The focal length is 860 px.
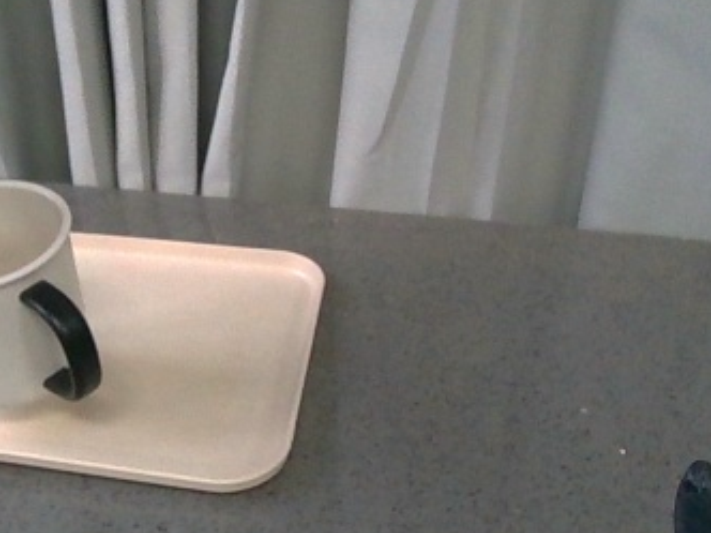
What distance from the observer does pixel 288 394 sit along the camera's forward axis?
1.582 feet

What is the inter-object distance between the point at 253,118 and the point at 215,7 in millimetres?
90

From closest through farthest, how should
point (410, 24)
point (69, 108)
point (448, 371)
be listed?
1. point (448, 371)
2. point (410, 24)
3. point (69, 108)

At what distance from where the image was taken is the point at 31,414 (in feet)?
1.481

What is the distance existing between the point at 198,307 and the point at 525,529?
0.836 ft

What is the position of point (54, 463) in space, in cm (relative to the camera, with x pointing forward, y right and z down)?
(41.7, -15.3, 10.1)

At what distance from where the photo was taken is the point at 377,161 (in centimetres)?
65.6

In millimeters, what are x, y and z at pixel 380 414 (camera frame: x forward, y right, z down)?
(475, 13, 82)

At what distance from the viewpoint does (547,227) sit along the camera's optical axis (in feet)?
2.253

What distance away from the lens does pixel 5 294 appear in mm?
389

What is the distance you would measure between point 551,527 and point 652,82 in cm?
32.7

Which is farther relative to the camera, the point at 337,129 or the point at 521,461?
the point at 337,129

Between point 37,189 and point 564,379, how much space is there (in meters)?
0.320

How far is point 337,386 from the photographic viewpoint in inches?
19.53

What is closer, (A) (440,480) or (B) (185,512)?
(B) (185,512)

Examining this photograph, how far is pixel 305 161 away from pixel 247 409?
27.9cm

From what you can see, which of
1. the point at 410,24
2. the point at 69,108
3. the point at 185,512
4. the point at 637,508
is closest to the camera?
the point at 185,512

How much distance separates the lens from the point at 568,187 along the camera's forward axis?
26.89 inches

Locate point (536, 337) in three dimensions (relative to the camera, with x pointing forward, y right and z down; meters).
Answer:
(0.551, 0.112, 0.045)

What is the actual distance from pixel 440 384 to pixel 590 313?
0.136 meters

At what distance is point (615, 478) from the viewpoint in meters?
0.445

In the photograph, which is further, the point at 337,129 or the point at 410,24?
the point at 337,129

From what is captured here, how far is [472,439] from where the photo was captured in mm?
463
